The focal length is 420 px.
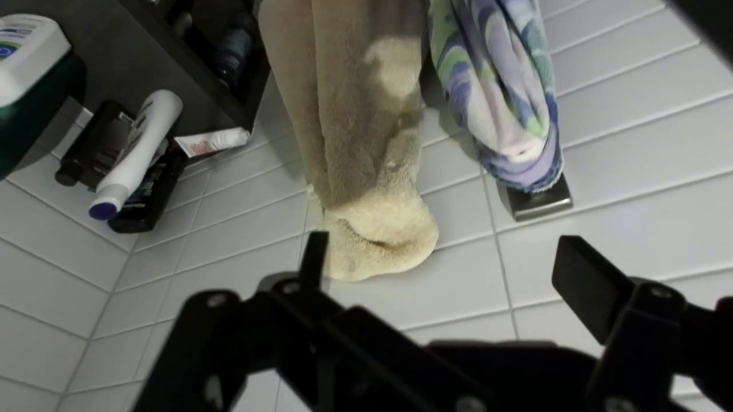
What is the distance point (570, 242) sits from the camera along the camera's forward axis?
150 mm

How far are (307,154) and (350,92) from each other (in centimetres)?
7.4

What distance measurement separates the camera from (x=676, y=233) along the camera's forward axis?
1.024 ft

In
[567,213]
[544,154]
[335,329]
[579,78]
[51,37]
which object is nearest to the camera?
[335,329]

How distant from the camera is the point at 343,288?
435 millimetres

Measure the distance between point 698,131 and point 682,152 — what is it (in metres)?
0.025

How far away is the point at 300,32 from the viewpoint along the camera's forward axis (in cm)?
51.5

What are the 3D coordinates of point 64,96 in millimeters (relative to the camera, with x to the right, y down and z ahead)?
(-433, -157, 603)

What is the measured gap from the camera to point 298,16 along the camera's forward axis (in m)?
0.527

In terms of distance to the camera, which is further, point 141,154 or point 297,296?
point 141,154

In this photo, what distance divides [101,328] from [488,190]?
1.908 feet

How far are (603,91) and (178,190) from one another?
0.660 meters

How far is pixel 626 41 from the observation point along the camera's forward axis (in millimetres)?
444

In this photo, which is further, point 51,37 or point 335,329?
point 51,37

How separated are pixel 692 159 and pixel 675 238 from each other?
0.249ft

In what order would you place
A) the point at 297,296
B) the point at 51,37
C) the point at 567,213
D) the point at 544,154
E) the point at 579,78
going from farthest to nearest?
the point at 51,37 > the point at 579,78 > the point at 567,213 > the point at 544,154 > the point at 297,296

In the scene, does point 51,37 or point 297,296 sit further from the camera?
point 51,37

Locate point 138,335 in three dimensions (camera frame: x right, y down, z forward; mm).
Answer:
(-306, 173, 562)

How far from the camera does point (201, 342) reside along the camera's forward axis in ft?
0.299

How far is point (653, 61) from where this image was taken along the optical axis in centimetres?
41.4

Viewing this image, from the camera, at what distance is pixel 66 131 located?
651 millimetres

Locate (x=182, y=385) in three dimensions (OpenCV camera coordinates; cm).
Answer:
(-3.5, 3.4, 8.0)

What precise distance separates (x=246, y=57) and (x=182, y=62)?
21.2cm
